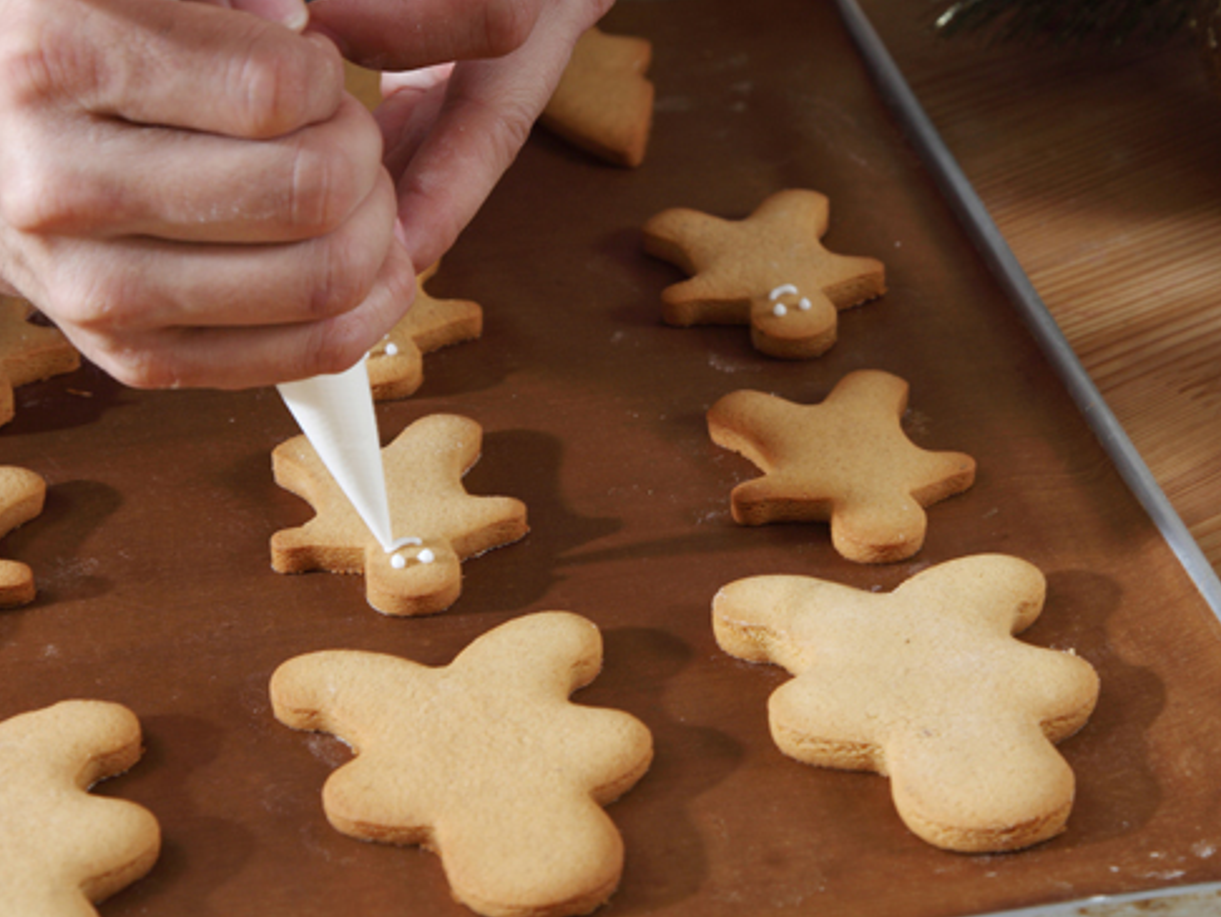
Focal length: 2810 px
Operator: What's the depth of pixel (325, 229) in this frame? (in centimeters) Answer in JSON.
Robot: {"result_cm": 56.7}
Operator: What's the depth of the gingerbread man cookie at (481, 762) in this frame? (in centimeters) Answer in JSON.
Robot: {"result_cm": 58.2}
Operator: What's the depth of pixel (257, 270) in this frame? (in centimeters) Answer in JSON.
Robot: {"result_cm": 56.9}
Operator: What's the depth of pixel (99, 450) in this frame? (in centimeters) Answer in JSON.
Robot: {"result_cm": 67.3}
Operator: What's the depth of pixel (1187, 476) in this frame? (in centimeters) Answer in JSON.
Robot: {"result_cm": 67.5}
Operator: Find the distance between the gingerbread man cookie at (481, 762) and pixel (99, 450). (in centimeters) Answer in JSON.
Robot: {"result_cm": 14.7}
